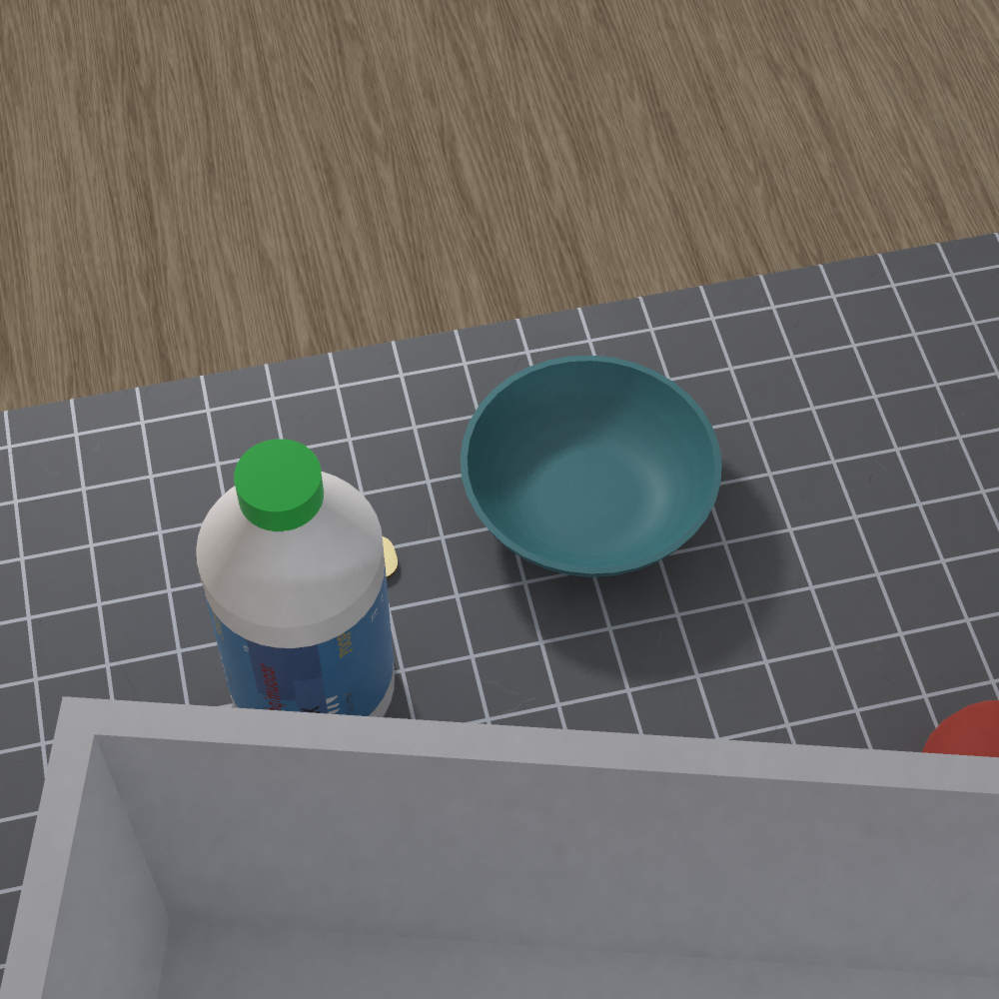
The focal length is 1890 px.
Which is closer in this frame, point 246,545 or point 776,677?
point 246,545

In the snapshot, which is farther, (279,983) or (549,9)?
(549,9)

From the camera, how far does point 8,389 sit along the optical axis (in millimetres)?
1897

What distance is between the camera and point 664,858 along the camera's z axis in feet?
2.087

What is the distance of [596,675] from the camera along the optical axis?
0.784 metres

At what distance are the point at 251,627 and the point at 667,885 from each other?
6.82 inches

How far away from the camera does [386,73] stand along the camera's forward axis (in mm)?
2134

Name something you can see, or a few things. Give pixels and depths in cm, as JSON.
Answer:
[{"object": "bowl", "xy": [590, 466], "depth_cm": 83.5}]

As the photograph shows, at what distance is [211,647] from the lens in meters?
0.790

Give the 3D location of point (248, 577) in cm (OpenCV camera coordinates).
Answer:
(-8.9, 2.8, 66.7)

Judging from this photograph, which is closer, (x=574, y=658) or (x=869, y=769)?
(x=869, y=769)

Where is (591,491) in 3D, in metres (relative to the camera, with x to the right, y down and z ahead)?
(0.041, -0.004, 0.828)

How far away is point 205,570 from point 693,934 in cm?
22.4

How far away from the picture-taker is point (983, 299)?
89.2cm

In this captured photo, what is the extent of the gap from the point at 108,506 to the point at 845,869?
367 mm

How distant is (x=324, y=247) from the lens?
6.556 ft

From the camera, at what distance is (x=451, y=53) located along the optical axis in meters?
2.152

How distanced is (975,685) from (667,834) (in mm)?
220
